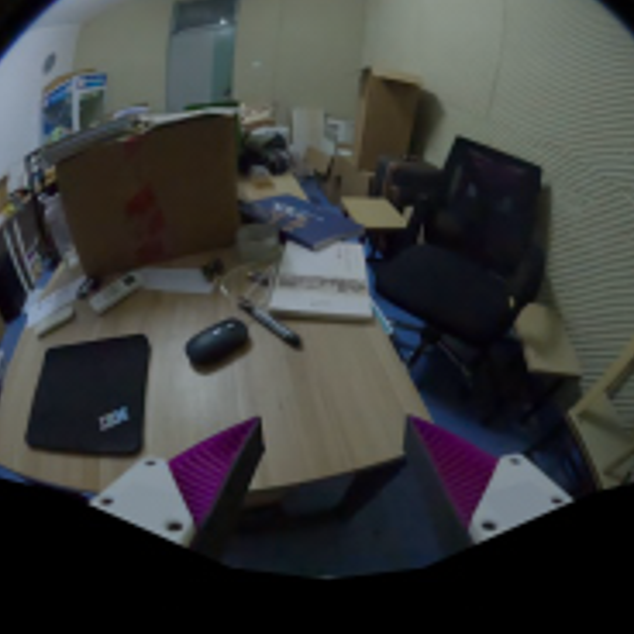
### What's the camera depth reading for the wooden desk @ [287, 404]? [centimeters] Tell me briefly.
Measured from the camera, the wooden desk @ [287, 404] is 38.4 cm away.

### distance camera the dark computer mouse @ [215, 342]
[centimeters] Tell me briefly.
The dark computer mouse @ [215, 342] lies at roughly 41.7 cm from the camera.

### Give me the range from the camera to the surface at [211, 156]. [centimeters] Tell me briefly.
In camera coordinates, the surface at [211, 156] has a depth of 51.7 cm.

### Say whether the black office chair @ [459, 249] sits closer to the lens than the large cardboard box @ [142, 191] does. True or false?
False.

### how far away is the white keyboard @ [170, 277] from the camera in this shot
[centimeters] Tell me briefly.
From the viewpoint of this photo, the white keyboard @ [170, 277] is 57.8 cm away.

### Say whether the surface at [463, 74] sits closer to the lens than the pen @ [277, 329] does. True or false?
False.

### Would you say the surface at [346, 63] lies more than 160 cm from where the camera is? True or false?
True.

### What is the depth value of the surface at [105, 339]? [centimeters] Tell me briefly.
Along the camera's viewing axis, the surface at [105, 339] is 43.1 cm out.

